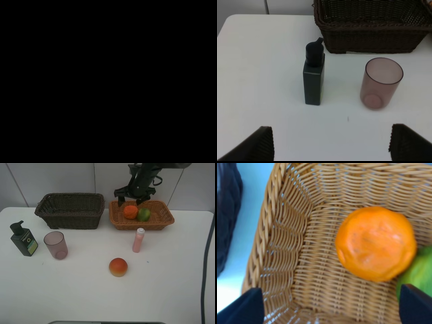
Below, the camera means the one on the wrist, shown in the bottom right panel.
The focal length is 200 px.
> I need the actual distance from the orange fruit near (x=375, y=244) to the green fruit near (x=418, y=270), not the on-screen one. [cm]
4.5
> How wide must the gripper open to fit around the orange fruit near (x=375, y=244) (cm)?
7.2
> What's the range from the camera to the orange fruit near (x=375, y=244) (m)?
0.175
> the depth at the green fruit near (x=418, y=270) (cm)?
17.8
